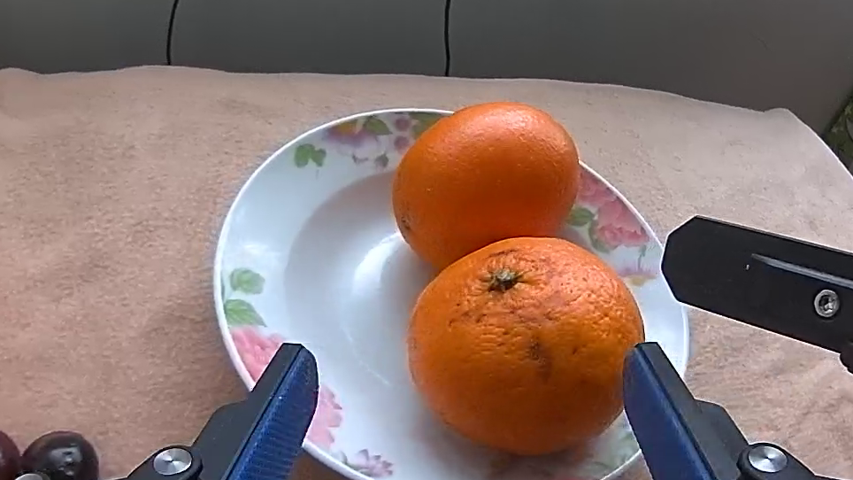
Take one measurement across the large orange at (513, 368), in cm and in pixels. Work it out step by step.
True span ≈ 6.7 cm
Edges: (489, 446), (555, 238)
Apparent span = √((555 - 489)² + (446 - 238)²) = 218 px
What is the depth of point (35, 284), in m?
0.168
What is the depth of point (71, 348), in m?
0.158
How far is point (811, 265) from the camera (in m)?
0.089
